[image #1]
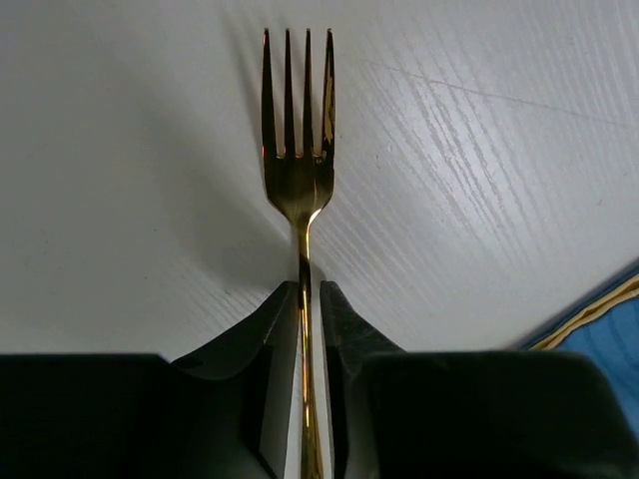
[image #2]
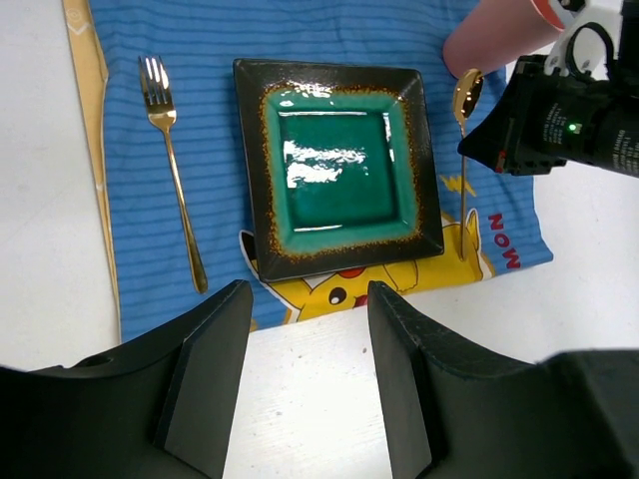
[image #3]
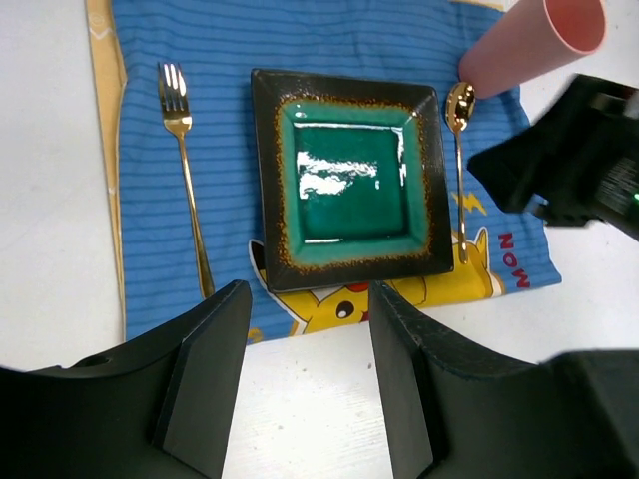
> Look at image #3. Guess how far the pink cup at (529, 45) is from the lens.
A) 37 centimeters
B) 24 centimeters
A
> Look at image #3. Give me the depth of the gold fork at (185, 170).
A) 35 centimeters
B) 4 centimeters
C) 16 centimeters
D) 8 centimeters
A
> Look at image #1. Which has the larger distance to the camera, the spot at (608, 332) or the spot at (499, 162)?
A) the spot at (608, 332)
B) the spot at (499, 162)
A
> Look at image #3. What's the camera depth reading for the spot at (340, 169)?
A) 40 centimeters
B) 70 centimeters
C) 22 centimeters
A
